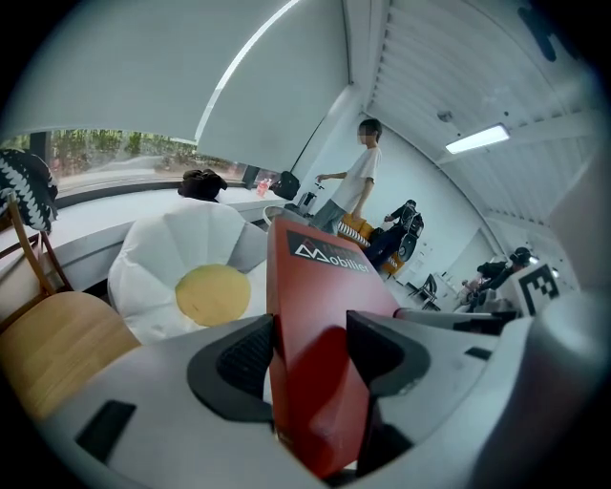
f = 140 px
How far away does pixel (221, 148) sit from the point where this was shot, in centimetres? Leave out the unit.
83.0
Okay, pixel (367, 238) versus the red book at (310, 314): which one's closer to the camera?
red book at (310, 314)
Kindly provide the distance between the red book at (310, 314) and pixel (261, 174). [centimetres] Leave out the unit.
205.6
